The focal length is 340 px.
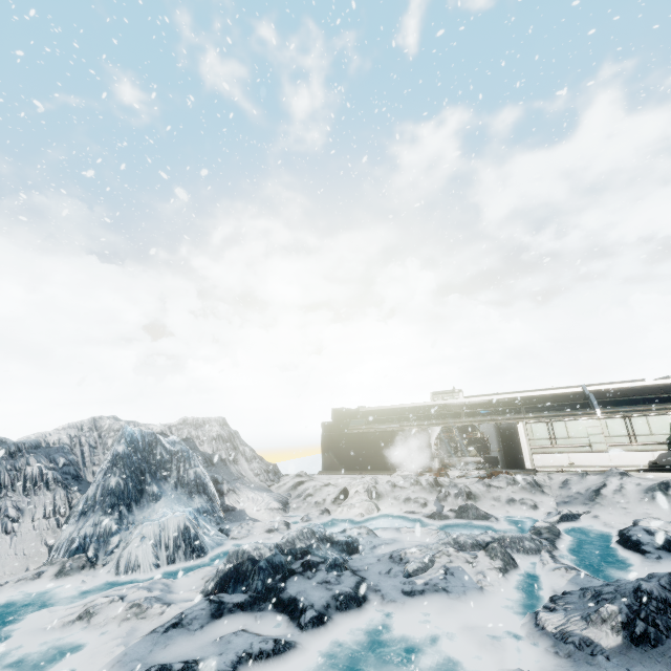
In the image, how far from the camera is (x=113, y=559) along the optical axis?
12617mm

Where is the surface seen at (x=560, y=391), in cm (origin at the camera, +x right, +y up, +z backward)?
(1489, -371, -2222)

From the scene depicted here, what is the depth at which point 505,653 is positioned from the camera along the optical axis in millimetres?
6566

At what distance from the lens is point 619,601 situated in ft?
21.8

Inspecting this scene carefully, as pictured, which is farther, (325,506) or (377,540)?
(325,506)

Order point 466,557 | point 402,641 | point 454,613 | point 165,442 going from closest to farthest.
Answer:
point 402,641
point 454,613
point 466,557
point 165,442

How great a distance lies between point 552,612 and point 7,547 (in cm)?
1863

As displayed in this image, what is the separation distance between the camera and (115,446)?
18047 mm

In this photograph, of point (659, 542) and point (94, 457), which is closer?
point (659, 542)

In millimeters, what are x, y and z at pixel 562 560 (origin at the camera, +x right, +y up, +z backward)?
(6951, -6886, -10273)

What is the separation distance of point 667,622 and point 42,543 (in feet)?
64.9

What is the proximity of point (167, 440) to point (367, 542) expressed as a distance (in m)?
14.7

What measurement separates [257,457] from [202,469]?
5291 mm

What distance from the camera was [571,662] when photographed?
604 centimetres

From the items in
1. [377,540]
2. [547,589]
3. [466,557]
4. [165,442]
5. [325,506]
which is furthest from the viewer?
[165,442]

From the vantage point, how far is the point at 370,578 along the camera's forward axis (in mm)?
9750

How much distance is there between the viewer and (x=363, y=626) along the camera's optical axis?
7852 mm

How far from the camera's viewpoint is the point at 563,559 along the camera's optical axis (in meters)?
10.4

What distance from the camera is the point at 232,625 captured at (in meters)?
8.11

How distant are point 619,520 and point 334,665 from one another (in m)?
12.7

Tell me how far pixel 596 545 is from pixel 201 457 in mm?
20270

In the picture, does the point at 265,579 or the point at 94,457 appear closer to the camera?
the point at 265,579

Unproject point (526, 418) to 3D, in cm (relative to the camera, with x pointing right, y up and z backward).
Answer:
(1168, -509, -2048)
